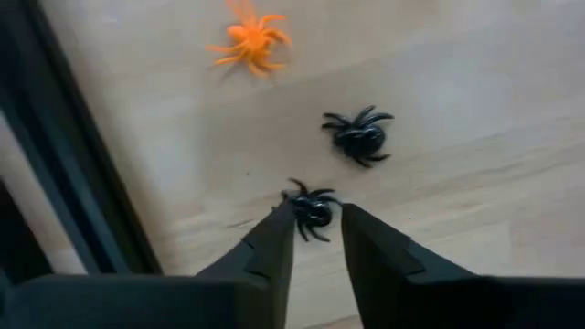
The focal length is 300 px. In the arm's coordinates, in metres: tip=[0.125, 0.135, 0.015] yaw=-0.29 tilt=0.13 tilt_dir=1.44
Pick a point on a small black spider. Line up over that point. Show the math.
Small black spider: pixel (312, 209)
Going straight down, the gripper lands at: (318, 198)
Offset right in the image ≈ -0.002 m
Offset up in the image ≈ -0.006 m
Image right, in the arm's axes = (cos(yaw), sin(yaw)) = (cos(-0.29), sin(-0.29)) = (0.958, -0.286)
Image up, in the arm's axes = (-sin(yaw), cos(yaw)) = (0.286, 0.958)
Move = offset right · image right + offset up · image up = -0.002 · (0.958, -0.286) + (-0.006) · (0.286, 0.958) = (-0.004, -0.005) m
New position = tip + move = (0.125, 0.135) + (-0.004, -0.005) = (0.121, 0.130) m
Distance to move = √((-0.004)² + (-0.005)²) = 0.006 m
Already lined up (within 0.02 m)? 0.006 < 0.02, so yes
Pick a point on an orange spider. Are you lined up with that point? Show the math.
Orange spider: pixel (250, 41)
Going straight down, the gripper lands at: (318, 198)
Offset right in the image ≈ -0.028 m
Offset up in the image ≈ 0.065 m
Image right, in the arm's axes = (cos(yaw), sin(yaw)) = (cos(-0.29), sin(-0.29)) = (0.958, -0.286)
Image up, in the arm's axes = (-sin(yaw), cos(yaw)) = (0.286, 0.958)
Move = offset right · image right + offset up · image up = -0.028 · (0.958, -0.286) + 0.065 · (0.286, 0.958) = (-0.008, 0.070) m
New position = tip + move = (0.125, 0.135) + (-0.008, 0.070) = (0.117, 0.205) m
Distance to move = √((-0.008)² + 0.070²) = 0.070 m
Lined up (within 0.02 m)? 0.070 ≥ 0.02, so no
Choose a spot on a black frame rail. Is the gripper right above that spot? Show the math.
Black frame rail: pixel (74, 174)
Going straight down, the gripper lands at: (318, 198)
Offset right in the image ≈ -0.099 m
Offset up in the image ≈ 0.013 m
Image right, in the arm's axes = (cos(yaw), sin(yaw)) = (cos(-0.29), sin(-0.29)) = (0.958, -0.286)
Image up, in the arm's axes = (-sin(yaw), cos(yaw)) = (0.286, 0.958)
Move = offset right · image right + offset up · image up = -0.099 · (0.958, -0.286) + 0.013 · (0.286, 0.958) = (-0.091, 0.041) m
New position = tip + move = (0.125, 0.135) + (-0.091, 0.041) = (0.034, 0.176) m
Distance to move = √((-0.091)² + 0.041²) = 0.100 m
Lined up (within 0.02 m)? 0.100 ≥ 0.02, so no
